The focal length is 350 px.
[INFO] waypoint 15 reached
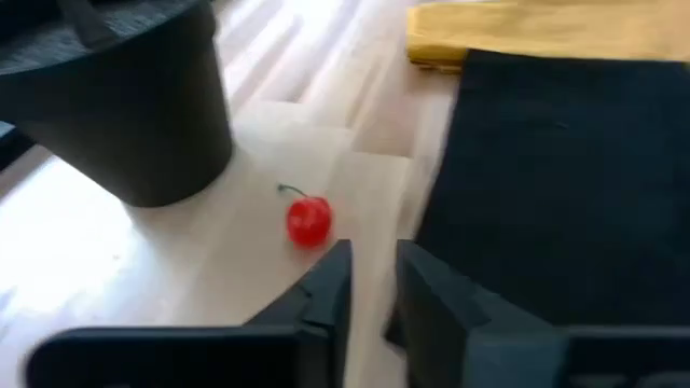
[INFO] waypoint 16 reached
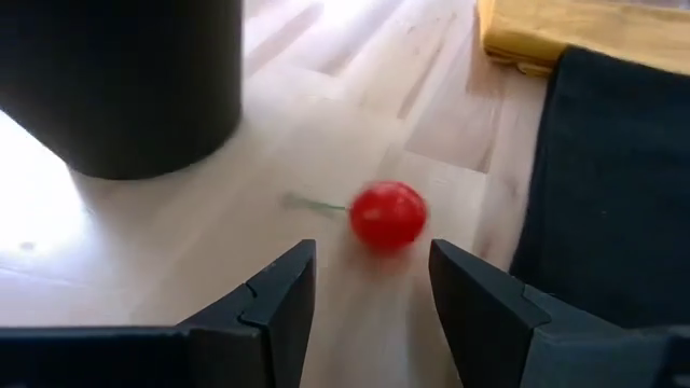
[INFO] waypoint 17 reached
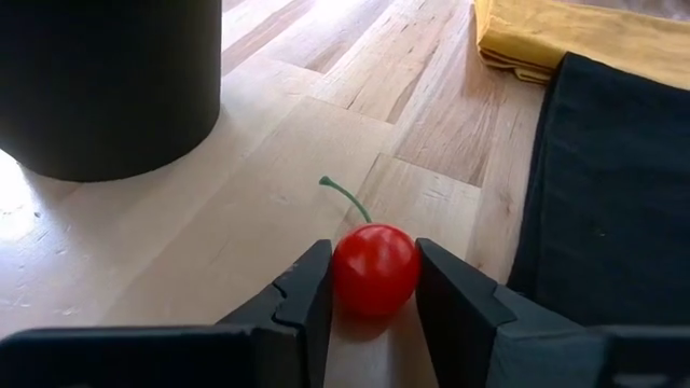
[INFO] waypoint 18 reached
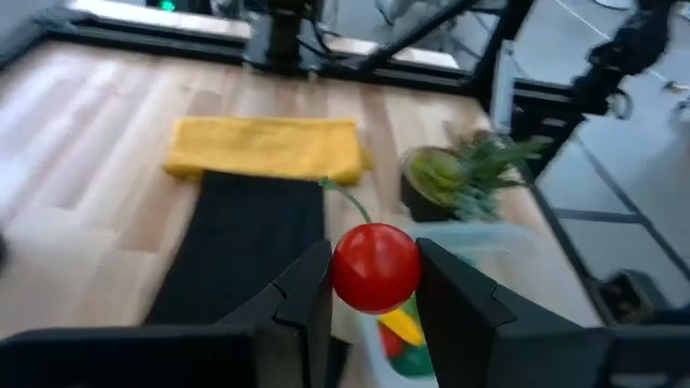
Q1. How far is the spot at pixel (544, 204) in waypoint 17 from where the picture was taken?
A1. It's roughly 5.1 inches from the lens.

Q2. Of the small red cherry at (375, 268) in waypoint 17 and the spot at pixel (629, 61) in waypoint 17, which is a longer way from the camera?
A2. It would be the spot at pixel (629, 61) in waypoint 17.

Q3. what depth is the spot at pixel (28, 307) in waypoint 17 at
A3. Estimated at 3.7 inches.

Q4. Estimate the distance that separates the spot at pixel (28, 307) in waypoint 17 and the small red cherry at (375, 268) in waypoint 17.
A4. Somewhere around 3.8 inches.

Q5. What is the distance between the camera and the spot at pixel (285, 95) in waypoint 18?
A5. That's 21.9 inches.

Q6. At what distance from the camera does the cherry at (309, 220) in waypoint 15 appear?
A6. 6.5 inches.

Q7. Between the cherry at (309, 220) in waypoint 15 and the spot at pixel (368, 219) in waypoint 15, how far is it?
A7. Close to 1.4 inches.

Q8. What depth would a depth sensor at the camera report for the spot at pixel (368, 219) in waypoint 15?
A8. About 7.3 inches from the camera.

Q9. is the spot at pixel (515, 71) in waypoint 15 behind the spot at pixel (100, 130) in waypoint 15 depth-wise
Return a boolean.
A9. True

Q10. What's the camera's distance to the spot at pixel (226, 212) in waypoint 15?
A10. The camera is 7.8 inches from the spot at pixel (226, 212) in waypoint 15.

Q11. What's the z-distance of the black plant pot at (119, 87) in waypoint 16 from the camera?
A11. It's roughly 4.1 inches from the lens.

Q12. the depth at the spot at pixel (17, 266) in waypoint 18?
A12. Approximately 11.6 inches.

